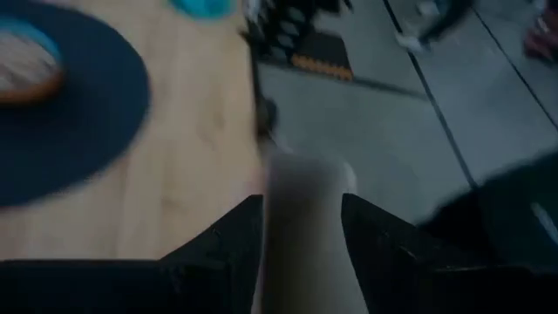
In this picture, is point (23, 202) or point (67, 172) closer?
point (23, 202)

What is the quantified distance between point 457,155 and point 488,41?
2.465m

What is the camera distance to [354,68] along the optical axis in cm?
231.9

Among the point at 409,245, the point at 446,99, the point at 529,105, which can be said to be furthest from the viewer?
the point at 529,105

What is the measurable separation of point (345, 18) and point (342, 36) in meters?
0.315

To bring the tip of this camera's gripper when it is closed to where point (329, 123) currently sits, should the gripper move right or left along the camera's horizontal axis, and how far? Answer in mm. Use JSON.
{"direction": "right", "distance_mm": 317}

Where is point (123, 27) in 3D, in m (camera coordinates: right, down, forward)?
(-0.296, -0.248, 0.526)

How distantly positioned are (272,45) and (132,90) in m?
0.511

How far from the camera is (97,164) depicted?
0.394 meters

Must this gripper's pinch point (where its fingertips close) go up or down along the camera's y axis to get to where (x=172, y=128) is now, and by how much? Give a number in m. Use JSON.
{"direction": "up", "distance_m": 0.070}

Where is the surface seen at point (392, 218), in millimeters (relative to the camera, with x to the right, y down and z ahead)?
(33, 17, 82)

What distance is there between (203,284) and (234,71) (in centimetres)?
57.3

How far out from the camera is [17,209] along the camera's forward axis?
1.105 feet

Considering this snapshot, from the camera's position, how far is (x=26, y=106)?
1.297 ft

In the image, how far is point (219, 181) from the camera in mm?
450

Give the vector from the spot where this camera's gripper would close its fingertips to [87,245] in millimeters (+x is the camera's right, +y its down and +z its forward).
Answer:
(-249, 87, 236)

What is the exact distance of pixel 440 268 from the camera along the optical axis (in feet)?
0.179

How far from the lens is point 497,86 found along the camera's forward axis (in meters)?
3.158

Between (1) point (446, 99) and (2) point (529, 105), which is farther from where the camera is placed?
(2) point (529, 105)

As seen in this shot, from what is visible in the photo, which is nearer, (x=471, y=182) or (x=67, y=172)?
(x=67, y=172)

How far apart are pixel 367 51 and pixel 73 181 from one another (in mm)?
2579

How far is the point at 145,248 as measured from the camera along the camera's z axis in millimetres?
367

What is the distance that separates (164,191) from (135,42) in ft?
0.993

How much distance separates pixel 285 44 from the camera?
0.866 m

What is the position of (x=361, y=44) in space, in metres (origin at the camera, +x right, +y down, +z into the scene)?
(0.724, -1.031, 2.528)

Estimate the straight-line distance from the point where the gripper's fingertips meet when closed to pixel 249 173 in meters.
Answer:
0.373

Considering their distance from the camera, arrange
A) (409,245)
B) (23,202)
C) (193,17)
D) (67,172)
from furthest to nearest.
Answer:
(193,17), (67,172), (23,202), (409,245)
